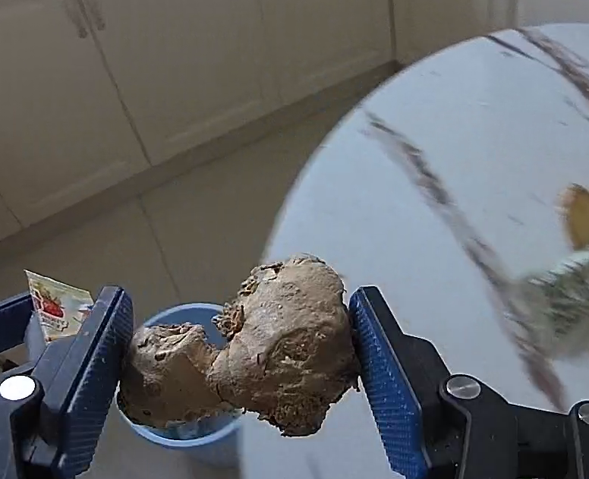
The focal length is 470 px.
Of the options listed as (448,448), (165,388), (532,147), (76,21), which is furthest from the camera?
(76,21)

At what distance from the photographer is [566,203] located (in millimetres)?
228

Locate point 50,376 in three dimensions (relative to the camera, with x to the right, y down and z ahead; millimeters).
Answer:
(-46, 28, 79)

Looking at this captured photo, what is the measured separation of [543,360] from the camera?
7.20 inches

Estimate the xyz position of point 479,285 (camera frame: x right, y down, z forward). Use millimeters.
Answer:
(88, 24, 212)

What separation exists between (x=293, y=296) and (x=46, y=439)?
6.5 cm

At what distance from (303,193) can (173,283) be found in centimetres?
96.4

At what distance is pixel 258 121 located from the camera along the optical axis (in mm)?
1420

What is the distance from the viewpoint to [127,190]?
1.34 meters

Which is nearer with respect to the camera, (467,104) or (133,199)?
(467,104)

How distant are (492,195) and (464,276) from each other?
58 millimetres

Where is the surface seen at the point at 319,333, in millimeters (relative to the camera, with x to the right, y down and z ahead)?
(6, 21, 106)

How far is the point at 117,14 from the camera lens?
3.154ft

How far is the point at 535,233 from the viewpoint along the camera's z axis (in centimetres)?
22.6

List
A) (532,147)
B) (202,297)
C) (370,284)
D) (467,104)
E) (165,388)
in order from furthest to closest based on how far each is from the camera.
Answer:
(202,297) > (467,104) > (532,147) > (370,284) > (165,388)

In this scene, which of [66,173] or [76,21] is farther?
[66,173]

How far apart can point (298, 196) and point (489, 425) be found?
203 mm

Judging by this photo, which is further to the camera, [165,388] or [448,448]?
[165,388]

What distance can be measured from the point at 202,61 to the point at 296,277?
1.19 metres

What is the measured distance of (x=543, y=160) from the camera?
0.26 metres

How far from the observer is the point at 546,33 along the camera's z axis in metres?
0.35

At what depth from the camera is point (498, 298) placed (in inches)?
8.12

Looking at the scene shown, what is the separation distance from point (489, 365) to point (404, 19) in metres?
1.38
